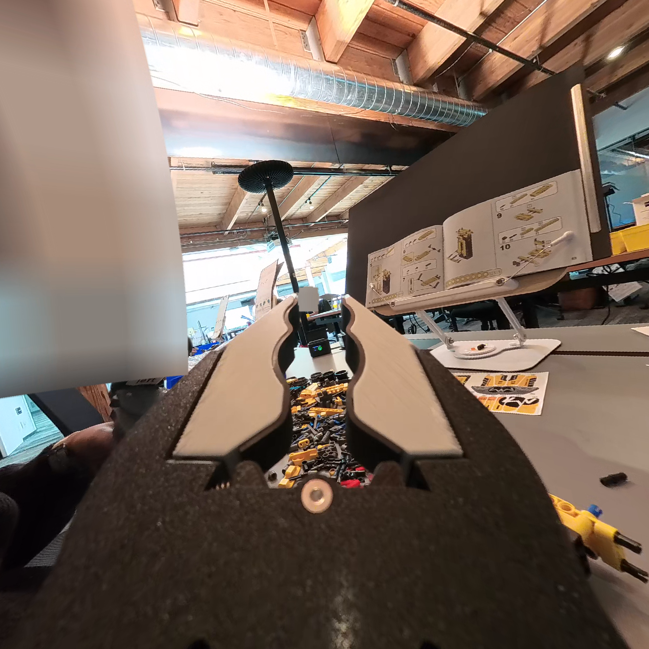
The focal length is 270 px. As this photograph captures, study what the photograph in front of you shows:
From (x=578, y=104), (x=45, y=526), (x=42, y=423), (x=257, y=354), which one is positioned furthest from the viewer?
(x=42, y=423)

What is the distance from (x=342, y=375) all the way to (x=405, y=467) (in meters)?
0.533

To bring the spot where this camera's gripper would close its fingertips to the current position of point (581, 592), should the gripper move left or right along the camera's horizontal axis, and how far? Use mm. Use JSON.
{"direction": "right", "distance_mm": 42}

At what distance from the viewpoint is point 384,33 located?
2812 mm

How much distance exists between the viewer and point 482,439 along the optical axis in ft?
0.219

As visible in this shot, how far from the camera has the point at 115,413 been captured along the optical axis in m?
0.288

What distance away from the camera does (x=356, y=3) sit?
6.930 feet

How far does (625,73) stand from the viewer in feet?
12.818

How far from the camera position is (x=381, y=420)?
0.072 metres

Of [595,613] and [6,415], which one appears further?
[6,415]

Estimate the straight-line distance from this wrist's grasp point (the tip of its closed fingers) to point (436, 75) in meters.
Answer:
4.749

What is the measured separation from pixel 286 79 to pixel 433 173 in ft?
7.604

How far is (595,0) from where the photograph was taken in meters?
2.694

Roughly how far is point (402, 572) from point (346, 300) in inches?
3.87

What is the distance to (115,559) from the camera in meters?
0.046

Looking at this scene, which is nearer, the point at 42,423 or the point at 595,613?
the point at 595,613

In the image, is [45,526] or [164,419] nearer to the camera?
[164,419]

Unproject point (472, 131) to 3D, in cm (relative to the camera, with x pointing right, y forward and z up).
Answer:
(25.4, 46.7, 33.0)

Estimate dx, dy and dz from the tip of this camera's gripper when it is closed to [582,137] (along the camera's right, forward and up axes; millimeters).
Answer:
(334, 200, 228)

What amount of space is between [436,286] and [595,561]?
385mm

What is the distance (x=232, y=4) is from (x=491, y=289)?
325.9cm

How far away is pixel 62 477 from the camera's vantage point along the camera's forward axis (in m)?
0.333

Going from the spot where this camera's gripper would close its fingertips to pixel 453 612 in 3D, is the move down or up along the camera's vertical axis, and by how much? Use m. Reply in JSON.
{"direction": "down", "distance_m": 0.056}

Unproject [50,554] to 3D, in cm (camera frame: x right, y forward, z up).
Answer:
(-32.5, 32.4, -27.4)

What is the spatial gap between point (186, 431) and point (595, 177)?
19.82 inches

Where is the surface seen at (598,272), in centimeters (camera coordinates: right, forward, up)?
(145.3, 144.4, 27.7)

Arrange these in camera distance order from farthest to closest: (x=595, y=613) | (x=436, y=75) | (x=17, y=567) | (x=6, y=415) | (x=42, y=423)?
(x=42, y=423) → (x=6, y=415) → (x=436, y=75) → (x=17, y=567) → (x=595, y=613)
